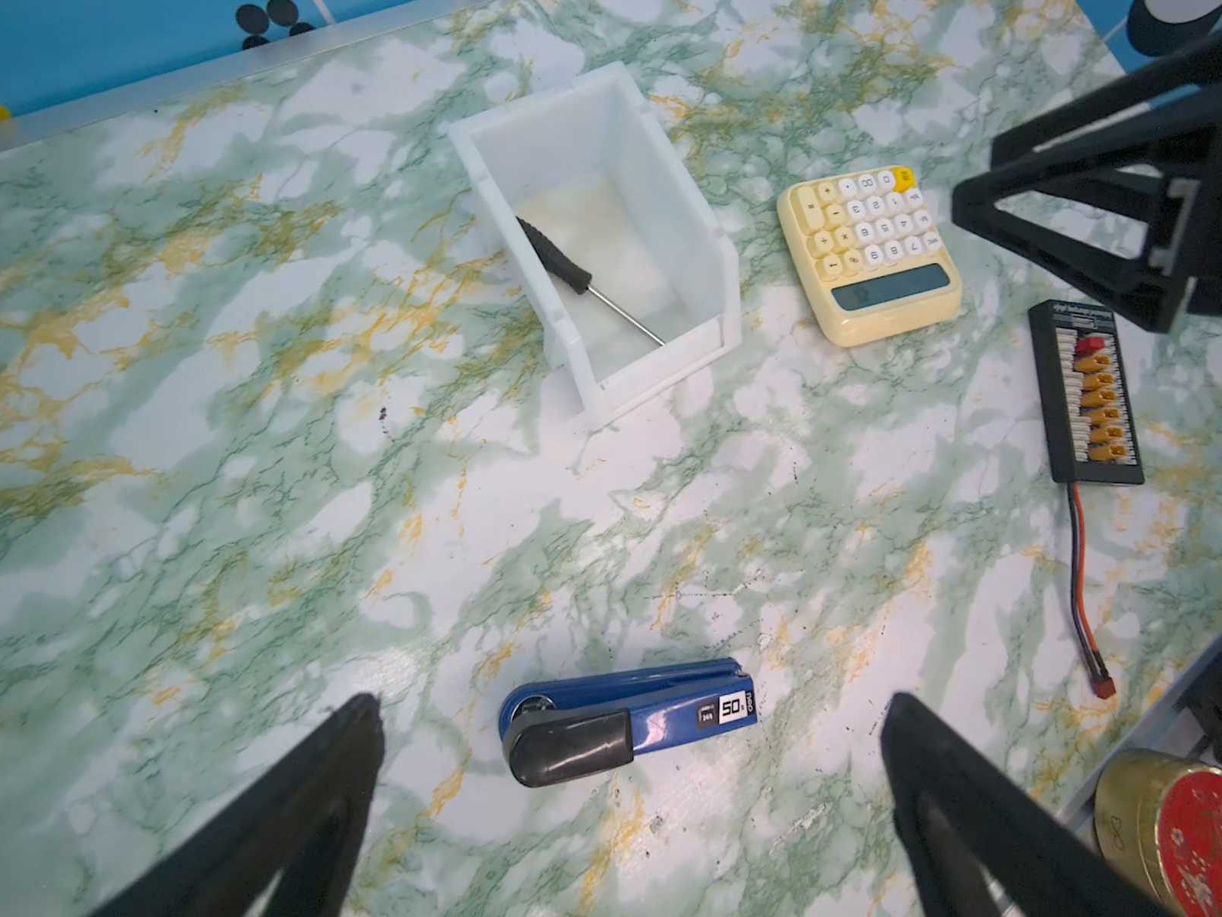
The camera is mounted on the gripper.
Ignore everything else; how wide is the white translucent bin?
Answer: 122 millimeters
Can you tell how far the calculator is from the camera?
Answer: 395 millimeters
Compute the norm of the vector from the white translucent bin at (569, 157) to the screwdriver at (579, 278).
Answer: 84 millimeters
